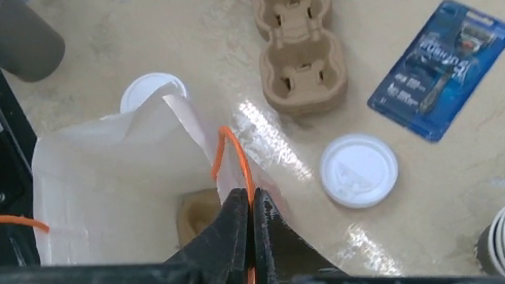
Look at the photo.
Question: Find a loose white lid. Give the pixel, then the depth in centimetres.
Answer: (359, 171), 50 centimetres

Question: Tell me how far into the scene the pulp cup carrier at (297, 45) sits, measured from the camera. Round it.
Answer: Approximately 52 centimetres.

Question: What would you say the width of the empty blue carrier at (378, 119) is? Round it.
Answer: The camera can't see the empty blue carrier from here.

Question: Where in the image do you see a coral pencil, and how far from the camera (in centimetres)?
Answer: I can't find the coral pencil in this picture.

